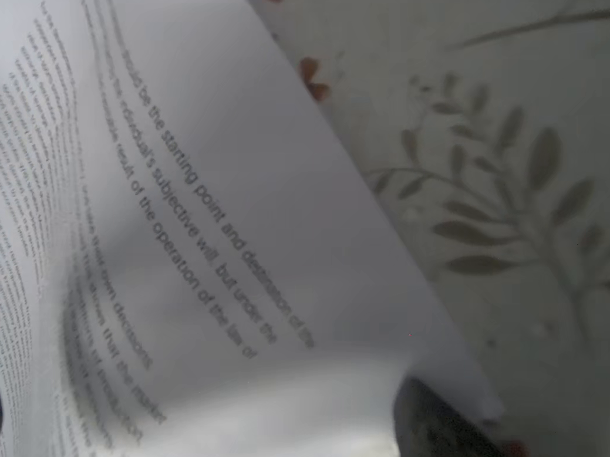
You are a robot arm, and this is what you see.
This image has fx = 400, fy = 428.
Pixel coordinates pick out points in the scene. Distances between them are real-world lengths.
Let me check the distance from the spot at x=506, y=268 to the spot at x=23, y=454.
About 206 millimetres.

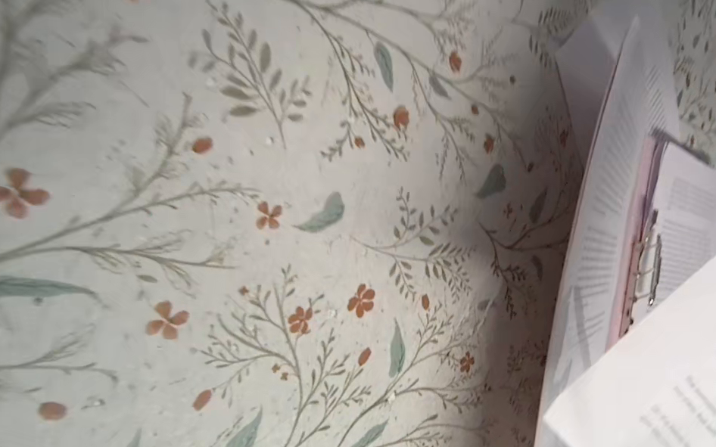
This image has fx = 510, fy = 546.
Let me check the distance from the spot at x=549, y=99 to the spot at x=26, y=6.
About 300 millimetres.

